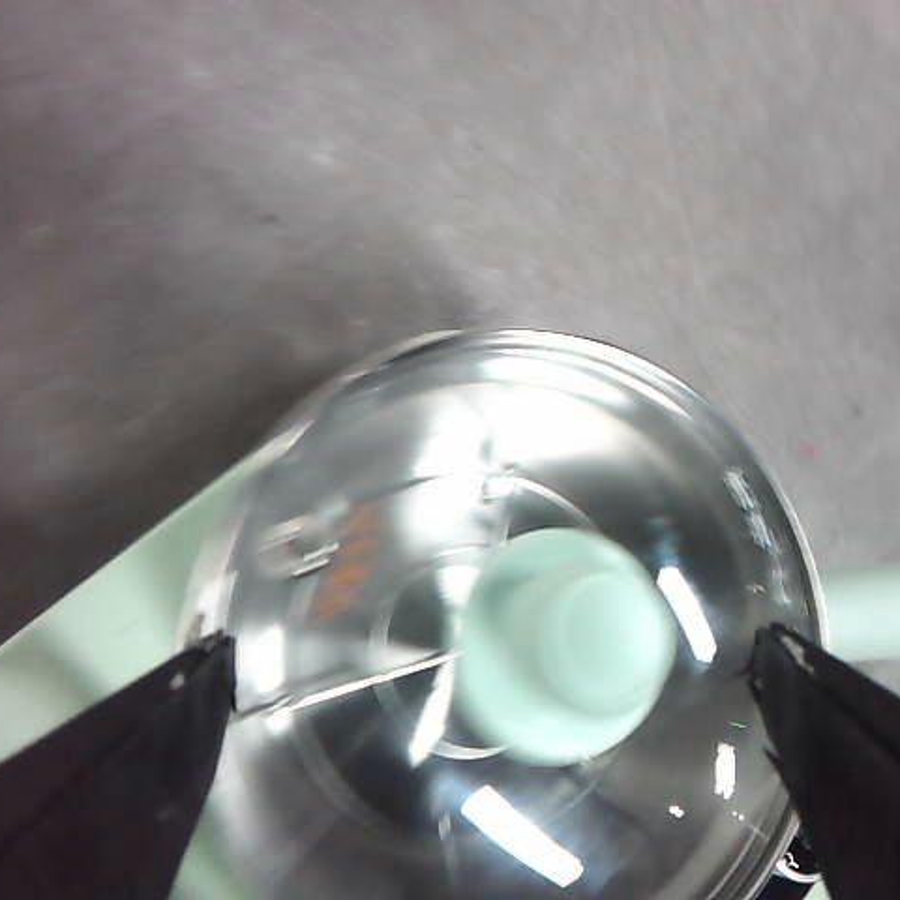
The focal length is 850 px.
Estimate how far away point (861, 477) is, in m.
0.414
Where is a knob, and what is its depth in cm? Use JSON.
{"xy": [563, 644], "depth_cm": 16.5}
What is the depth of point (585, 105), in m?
0.420
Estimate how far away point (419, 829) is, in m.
0.209
